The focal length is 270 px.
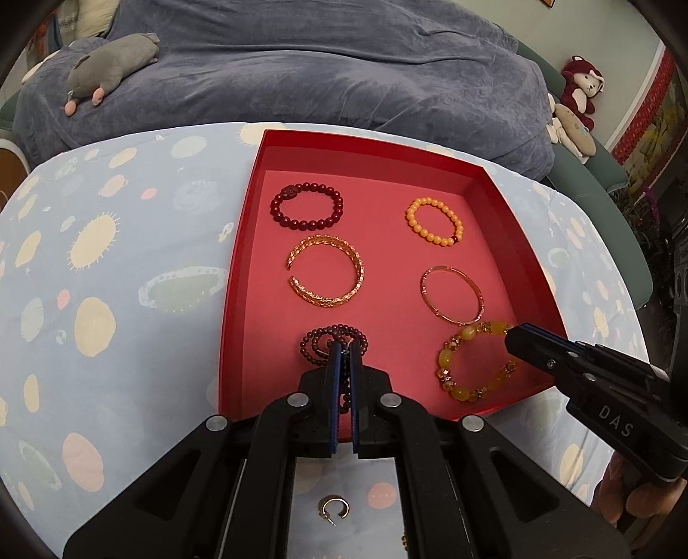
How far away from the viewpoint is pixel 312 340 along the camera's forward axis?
0.547 feet

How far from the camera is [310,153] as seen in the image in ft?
0.77

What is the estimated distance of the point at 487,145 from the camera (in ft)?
2.52

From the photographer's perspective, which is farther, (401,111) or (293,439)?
(401,111)

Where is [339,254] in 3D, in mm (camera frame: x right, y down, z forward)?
(-4, -20, 209)

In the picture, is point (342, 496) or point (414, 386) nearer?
point (342, 496)

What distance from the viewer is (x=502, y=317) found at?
0.21 m

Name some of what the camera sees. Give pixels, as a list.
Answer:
- dark red bead bracelet [306,205]
- small gold ring [334,510]
- yellow bead bracelet [473,361]
- spotted blue tablecloth [108,280]
- dark purple bead strand [315,336]
- orange bead bracelet [434,222]

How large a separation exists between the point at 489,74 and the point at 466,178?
3.623 ft

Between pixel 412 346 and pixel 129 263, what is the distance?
23.2 cm

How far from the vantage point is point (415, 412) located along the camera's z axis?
71mm

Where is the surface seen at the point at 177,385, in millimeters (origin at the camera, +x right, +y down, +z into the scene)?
(-104, 66, 131)

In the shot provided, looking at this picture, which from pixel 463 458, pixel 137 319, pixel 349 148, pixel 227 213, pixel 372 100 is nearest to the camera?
pixel 463 458

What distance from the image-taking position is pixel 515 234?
0.22m

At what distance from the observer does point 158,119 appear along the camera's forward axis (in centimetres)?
50.4

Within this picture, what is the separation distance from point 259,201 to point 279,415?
7.61 inches

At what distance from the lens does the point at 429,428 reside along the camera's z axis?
6.3 centimetres

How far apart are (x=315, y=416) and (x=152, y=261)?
0.589ft
